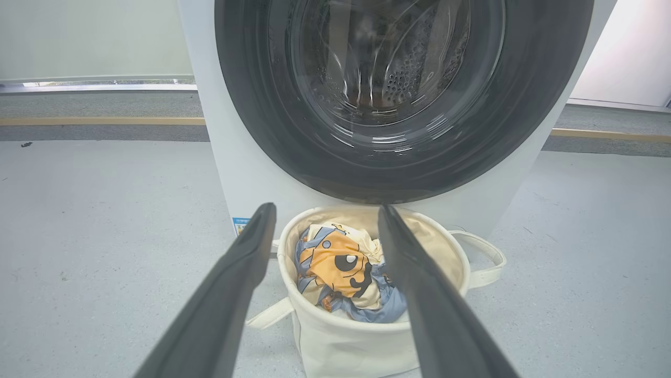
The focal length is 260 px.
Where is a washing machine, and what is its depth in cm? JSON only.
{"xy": [383, 101], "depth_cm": 45.2}
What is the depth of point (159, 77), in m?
1.197
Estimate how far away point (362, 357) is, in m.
0.386
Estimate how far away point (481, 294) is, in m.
0.593
